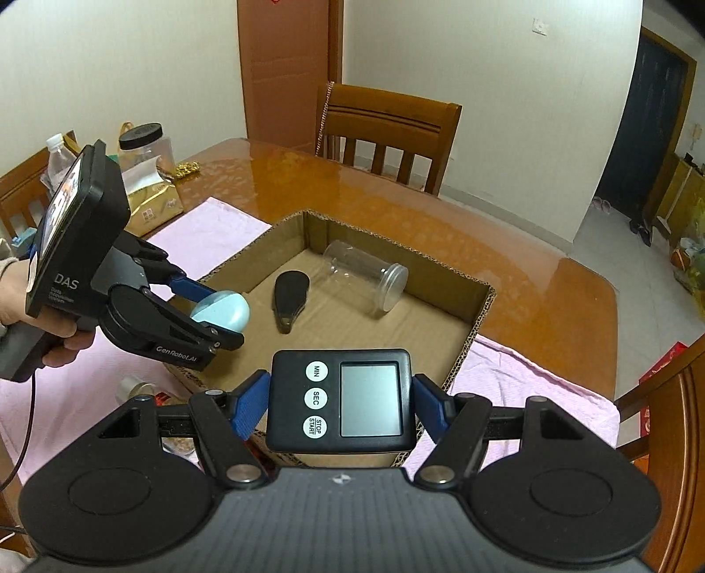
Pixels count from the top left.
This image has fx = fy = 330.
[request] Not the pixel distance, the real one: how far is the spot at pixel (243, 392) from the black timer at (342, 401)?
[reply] 0.037 metres.
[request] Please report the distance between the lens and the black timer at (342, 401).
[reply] 0.119 metres.
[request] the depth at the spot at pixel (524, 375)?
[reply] 0.317 metres.
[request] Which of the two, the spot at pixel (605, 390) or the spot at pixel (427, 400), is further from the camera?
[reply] The spot at pixel (605, 390).
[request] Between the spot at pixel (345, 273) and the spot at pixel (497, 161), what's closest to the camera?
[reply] The spot at pixel (345, 273).
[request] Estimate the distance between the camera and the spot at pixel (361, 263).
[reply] 0.353 metres.
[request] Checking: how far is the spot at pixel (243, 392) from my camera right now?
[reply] 0.107 metres.
